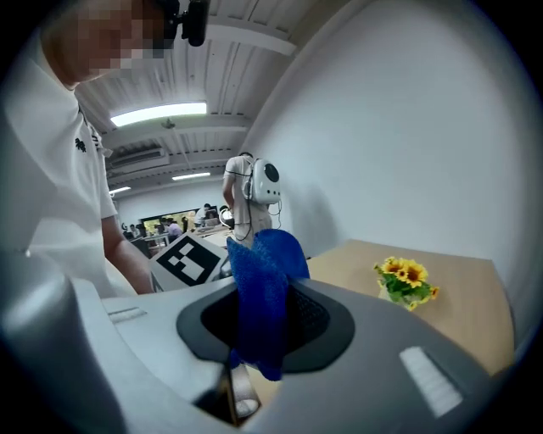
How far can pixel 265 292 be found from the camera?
0.263ft

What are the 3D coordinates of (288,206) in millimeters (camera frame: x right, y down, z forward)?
(195, -78, 1529)

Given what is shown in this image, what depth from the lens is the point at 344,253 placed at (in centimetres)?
70.4

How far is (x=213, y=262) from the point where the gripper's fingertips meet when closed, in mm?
70

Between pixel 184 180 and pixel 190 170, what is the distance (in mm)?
420

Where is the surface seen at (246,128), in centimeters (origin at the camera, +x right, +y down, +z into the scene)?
(-56.8, -189.5, 254.3)

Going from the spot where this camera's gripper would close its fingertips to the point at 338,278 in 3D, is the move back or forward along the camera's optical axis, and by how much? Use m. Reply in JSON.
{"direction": "forward", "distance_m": 0.413}

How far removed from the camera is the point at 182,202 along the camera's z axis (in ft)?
12.733

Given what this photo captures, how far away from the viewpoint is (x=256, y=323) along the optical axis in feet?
0.252

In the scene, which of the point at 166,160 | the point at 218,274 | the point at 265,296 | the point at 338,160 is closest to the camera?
the point at 265,296

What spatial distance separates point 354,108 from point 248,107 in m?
2.468

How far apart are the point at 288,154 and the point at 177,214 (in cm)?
399.5

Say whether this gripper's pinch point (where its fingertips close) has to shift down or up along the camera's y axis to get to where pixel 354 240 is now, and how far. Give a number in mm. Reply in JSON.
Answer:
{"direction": "down", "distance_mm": 149}

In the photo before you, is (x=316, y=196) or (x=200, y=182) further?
(x=200, y=182)

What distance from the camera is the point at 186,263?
0.118m

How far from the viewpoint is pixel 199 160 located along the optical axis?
3.561 metres

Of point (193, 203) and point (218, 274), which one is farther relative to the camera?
point (193, 203)

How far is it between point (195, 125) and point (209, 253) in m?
3.023

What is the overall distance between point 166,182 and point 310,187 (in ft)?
15.851

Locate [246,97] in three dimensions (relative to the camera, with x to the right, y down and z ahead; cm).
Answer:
(-49.6, -225.3, 198.5)

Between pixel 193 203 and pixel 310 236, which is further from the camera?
pixel 193 203

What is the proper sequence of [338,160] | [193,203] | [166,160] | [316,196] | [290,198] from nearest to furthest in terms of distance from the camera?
[338,160] → [316,196] → [290,198] → [166,160] → [193,203]

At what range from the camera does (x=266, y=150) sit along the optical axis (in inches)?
72.78

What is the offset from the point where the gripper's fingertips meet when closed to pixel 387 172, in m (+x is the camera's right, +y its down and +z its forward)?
(0.688, -0.292, 0.480)

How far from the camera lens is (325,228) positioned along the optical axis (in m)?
1.077

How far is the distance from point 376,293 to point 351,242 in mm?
509

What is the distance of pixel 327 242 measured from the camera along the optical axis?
106.2cm
